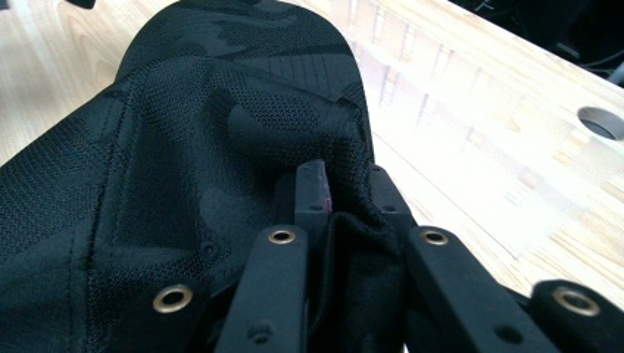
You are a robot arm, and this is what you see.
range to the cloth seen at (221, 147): 0.135 metres
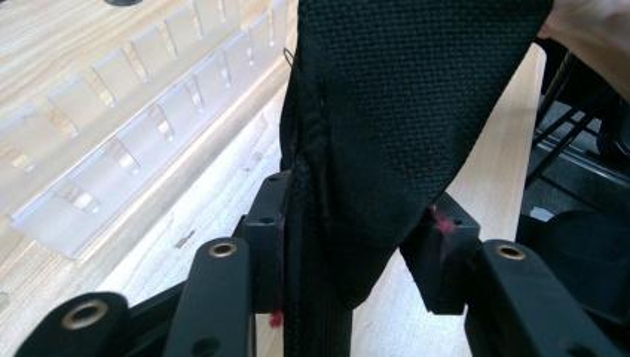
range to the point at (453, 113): 0.075 metres
